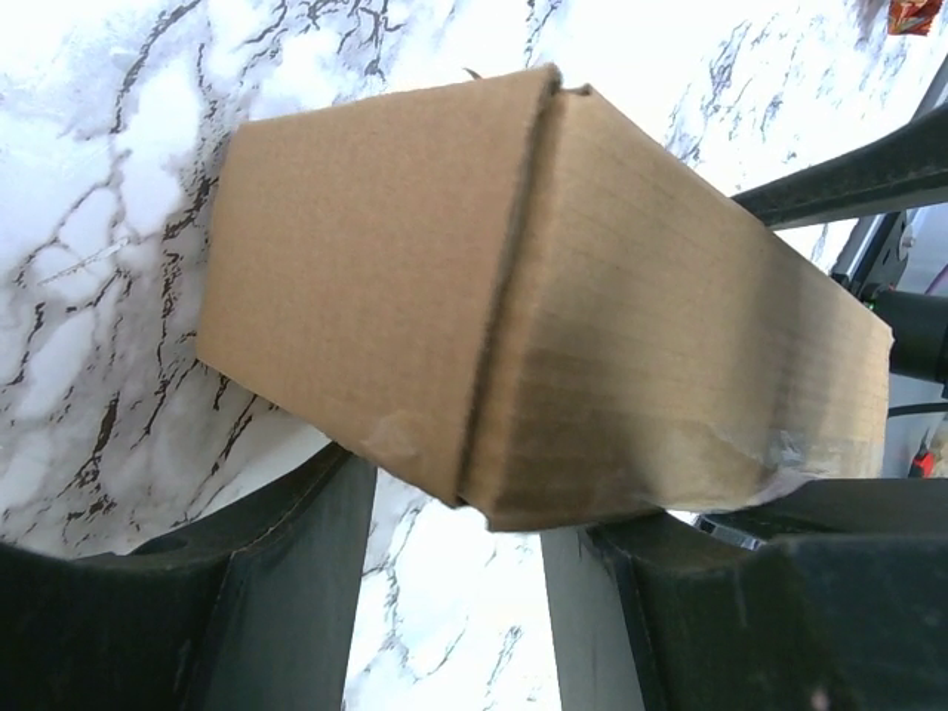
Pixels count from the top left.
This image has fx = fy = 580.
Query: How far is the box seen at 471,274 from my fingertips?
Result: Around 87 millimetres.
